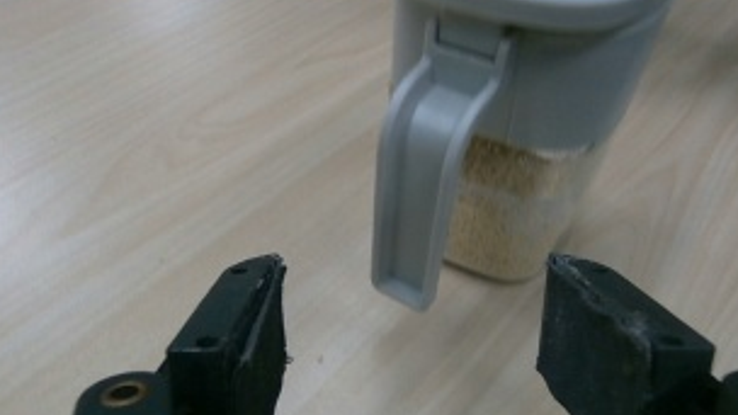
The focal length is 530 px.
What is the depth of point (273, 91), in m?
0.292
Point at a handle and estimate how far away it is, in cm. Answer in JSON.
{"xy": [445, 93], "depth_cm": 13.7}
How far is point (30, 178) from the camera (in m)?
0.248
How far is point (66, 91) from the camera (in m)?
0.294
